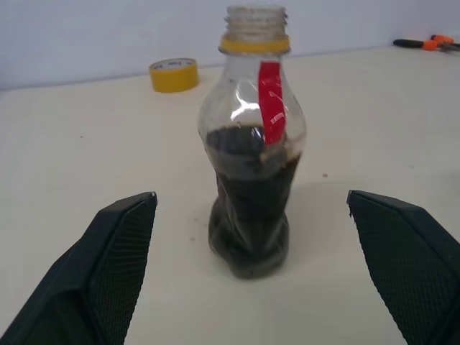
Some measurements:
Which sideways nudge to the red label at (277, 114) is the risky one with the tape roll at (173, 75) nearby, left or right from the camera's view? Format: JSON
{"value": "left"}

If the robot collected items in top-down order as shown in the photo, which of the close bottle at (246, 212) or the tape roll at (173, 75) would be collected later? Format: JSON
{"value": "the close bottle"}

Compared with the tape roll at (173, 75), does the close bottle at (246, 212) need the focus ring turned more toward minimum focus? Format: JSON
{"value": "yes"}

From the camera's view, does putting your hand on the right side of the red label at (277, 114) and pushing move the red label at (277, 114) toward the tape roll at (173, 75)? Format: JSON
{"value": "yes"}

